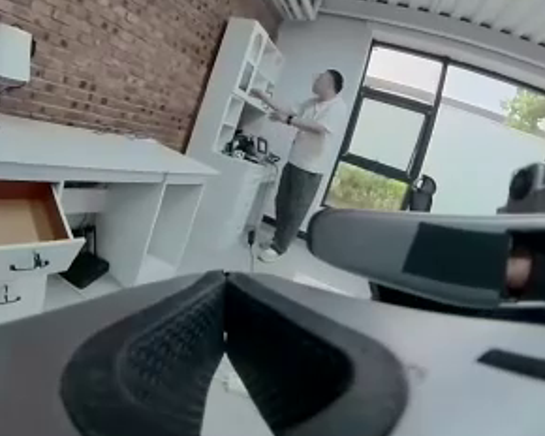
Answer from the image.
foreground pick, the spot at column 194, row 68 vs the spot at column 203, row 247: spot at column 194, row 68
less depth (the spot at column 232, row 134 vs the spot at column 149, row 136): spot at column 149, row 136
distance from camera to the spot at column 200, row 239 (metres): 2.42
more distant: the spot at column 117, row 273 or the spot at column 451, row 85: spot at column 451, row 85
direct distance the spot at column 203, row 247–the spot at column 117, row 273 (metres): 0.91
